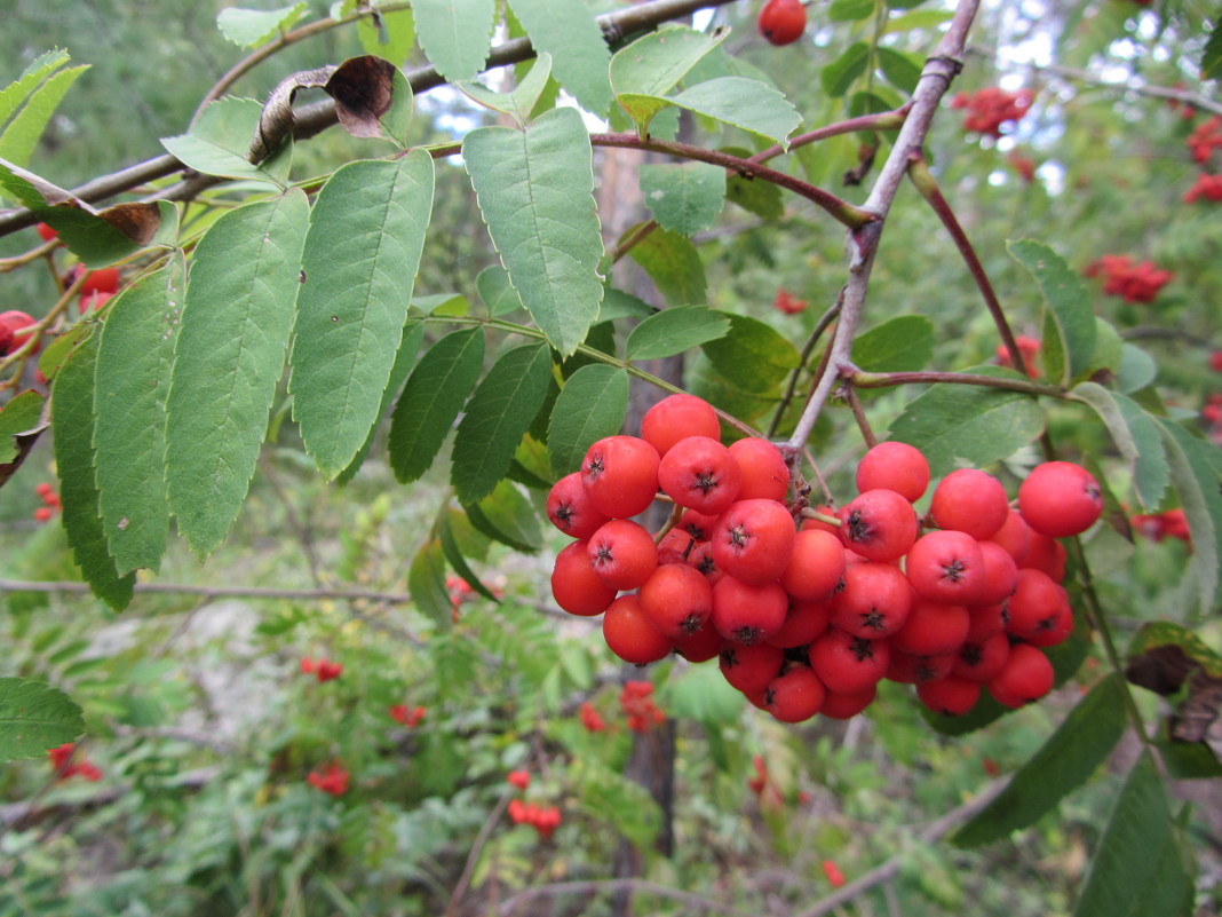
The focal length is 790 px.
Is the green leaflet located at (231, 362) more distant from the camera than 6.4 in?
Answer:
No
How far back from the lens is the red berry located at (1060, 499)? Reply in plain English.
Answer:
Depth: 4 in.
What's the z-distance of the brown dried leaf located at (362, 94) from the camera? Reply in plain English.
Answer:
Maybe 4 in.
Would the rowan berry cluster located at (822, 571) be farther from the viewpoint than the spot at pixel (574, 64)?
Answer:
No
